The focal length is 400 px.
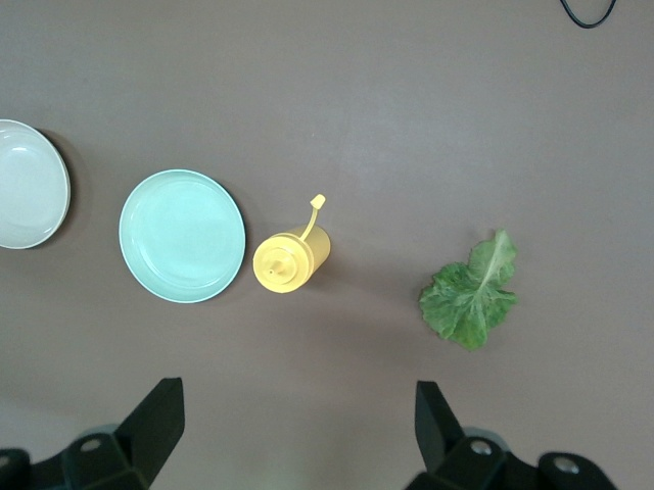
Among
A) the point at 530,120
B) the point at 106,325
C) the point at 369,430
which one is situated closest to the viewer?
the point at 530,120

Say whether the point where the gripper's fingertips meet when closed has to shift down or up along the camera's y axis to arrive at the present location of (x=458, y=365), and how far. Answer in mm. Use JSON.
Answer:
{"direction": "down", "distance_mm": 113}

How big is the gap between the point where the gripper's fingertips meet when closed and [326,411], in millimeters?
486

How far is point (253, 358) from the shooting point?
2.016ft

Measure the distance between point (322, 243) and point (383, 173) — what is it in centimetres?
13.4

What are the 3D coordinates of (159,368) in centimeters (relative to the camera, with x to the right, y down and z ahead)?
(-27.7, 19.8, 64.1)

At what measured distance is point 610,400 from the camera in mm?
546

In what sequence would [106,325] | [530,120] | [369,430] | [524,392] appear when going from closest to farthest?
[530,120] → [524,392] → [369,430] → [106,325]

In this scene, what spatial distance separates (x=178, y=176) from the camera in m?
0.577

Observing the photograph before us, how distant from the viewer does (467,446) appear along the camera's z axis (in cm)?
10.5

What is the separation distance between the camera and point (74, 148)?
61.2 centimetres

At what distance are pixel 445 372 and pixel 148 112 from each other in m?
0.583

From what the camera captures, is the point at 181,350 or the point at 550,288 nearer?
the point at 550,288

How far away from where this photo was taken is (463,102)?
20.69 inches

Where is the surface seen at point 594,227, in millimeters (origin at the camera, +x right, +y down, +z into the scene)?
(352, -26, 522)

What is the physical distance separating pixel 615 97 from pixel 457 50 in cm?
20.9

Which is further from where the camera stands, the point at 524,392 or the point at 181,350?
the point at 181,350

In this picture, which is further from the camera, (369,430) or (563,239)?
(369,430)

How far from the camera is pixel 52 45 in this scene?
595 mm

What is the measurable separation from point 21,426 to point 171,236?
0.461 meters

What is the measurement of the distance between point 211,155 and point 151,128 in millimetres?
102

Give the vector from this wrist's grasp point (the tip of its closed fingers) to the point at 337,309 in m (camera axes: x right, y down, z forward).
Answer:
(0.023, 0.033, 0.422)

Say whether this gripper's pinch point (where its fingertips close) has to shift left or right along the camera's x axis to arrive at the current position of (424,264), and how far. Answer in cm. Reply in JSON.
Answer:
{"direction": "right", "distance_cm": 14.5}

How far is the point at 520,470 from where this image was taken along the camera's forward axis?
102 millimetres

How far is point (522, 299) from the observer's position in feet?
1.793

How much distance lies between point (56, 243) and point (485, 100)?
68.9 cm

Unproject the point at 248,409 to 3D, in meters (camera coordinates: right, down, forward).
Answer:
(-0.129, 0.260, 0.628)
